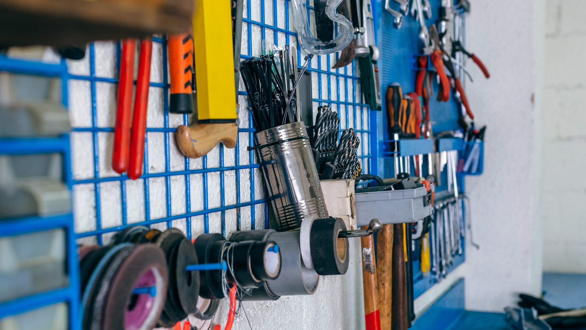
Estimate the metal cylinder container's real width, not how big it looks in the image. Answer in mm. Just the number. 82
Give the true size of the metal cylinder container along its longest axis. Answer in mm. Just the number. 160
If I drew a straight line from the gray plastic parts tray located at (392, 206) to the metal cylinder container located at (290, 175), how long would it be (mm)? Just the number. 279
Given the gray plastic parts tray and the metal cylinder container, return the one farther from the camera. gray plastic parts tray
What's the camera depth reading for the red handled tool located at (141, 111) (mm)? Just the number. 858
